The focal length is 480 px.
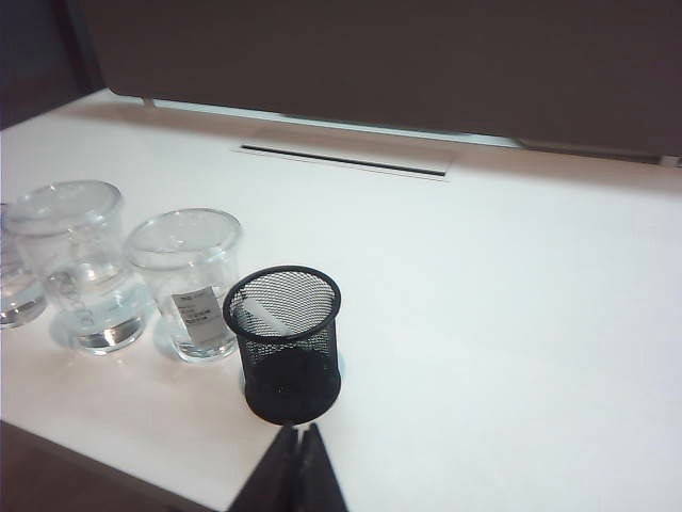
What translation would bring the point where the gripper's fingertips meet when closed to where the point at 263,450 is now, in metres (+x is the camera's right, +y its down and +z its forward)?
(-0.056, 0.116, 0.283)

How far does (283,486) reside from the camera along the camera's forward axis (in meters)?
0.083

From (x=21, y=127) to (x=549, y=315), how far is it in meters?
1.058

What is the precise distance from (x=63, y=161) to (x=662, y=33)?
948mm

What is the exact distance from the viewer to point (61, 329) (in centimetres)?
50.0

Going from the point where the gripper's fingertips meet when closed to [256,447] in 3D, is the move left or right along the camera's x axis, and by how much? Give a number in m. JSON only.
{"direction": "left", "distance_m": 0.062}

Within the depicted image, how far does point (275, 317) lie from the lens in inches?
16.55

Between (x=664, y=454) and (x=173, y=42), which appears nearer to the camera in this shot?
(x=664, y=454)

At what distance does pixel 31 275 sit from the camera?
1.638ft

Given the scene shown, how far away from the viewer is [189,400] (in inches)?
16.59

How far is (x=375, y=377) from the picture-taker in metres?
0.435

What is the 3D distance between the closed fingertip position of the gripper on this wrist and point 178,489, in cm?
31.5

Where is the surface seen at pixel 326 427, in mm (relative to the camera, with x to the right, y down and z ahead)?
(-17, 140, 395)

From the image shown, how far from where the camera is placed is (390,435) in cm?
38.6

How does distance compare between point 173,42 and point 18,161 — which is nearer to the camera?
point 18,161

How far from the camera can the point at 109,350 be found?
0.469 m

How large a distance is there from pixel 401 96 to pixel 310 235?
360 mm

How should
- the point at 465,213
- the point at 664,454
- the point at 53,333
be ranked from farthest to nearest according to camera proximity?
the point at 465,213 → the point at 53,333 → the point at 664,454

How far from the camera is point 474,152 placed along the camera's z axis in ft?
2.710

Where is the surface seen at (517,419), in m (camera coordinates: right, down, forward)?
(0.138, 0.134, 0.395)

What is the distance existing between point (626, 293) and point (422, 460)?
0.998ft

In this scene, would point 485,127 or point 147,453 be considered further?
point 485,127

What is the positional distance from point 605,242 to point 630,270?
56mm

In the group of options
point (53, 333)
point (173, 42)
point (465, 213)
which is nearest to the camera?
point (53, 333)

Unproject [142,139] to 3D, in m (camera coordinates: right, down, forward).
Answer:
(-0.388, -0.218, 0.921)

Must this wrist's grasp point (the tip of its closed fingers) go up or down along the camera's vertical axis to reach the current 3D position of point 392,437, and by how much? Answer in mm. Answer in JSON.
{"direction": "down", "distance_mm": 108}

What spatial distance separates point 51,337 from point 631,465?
531 millimetres
